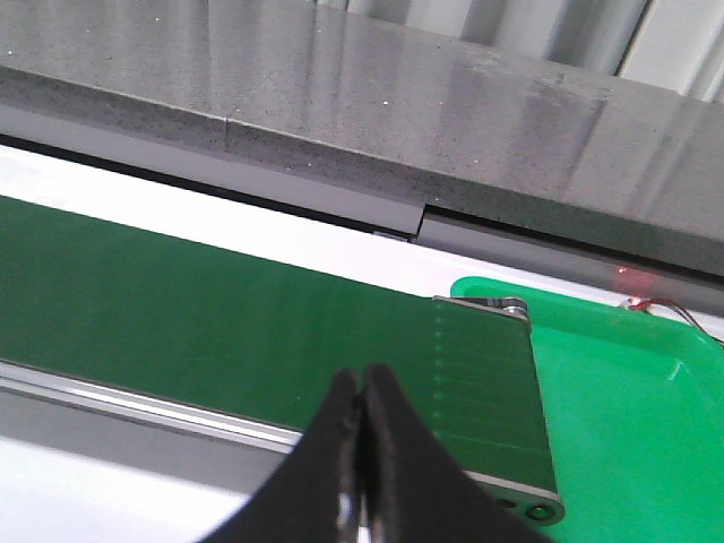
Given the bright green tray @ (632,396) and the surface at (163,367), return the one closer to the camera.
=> The surface at (163,367).
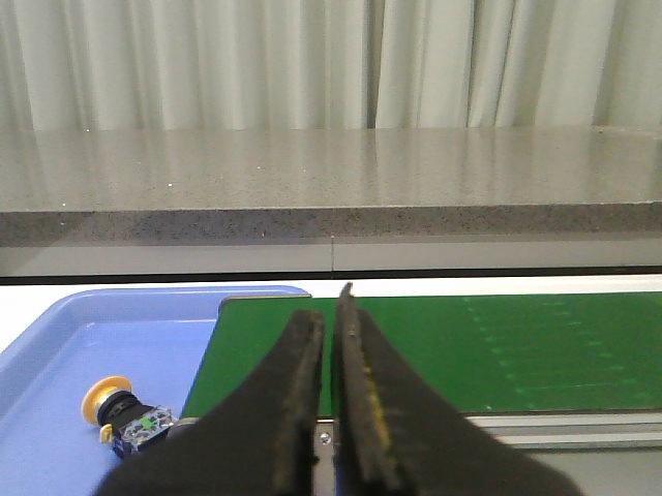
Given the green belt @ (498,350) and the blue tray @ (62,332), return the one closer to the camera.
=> The green belt.
